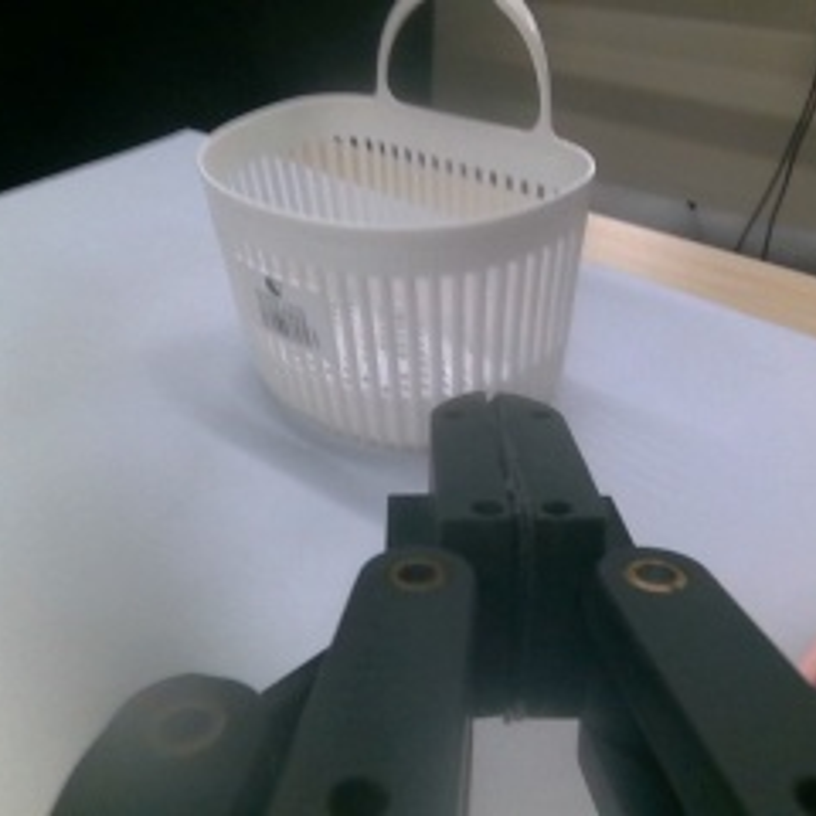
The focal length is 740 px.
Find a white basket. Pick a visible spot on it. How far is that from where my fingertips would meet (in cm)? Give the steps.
Where the fingertips would meet: pixel (482, 450), depth ~ 11.2 cm
White basket: pixel (351, 314), depth ~ 25.5 cm
Ahead = object depth - fingertip depth = 25.5 - 11.2 = 14.3 cm
Right of the fingertips ~ -3.4 cm
Down from the fingertips ~ -3.8 cm
Straight-line distance = sqrt(ahead**2 + right**2 + down**2) = sqrt(14.3**2 + (-3.4)**2 + (-3.8)**2) = 15.2 cm
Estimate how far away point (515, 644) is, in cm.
8.0
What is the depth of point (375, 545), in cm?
26.1
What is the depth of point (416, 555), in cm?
7.5
